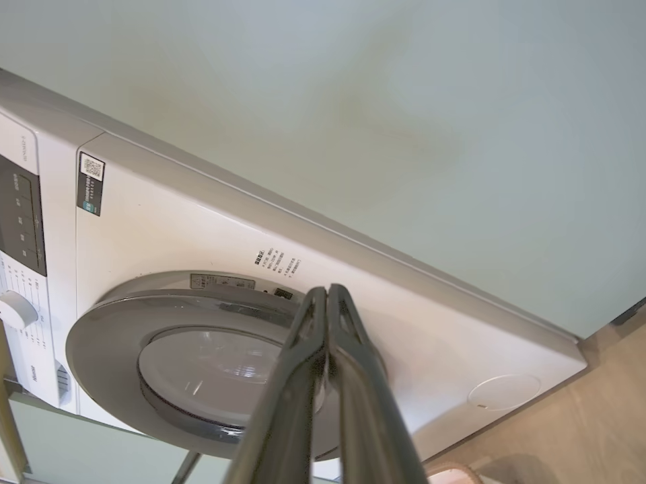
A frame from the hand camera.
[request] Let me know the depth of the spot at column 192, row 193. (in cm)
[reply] 31.9 cm.
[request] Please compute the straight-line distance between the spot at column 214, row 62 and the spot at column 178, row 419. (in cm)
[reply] 59.8 cm.
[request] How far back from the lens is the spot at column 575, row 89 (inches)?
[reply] 10.3 in.
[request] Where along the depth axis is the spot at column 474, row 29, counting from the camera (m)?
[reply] 0.241 m.
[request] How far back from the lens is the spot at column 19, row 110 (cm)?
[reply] 28.6 cm.
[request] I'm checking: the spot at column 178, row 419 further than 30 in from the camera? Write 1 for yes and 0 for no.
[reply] 0
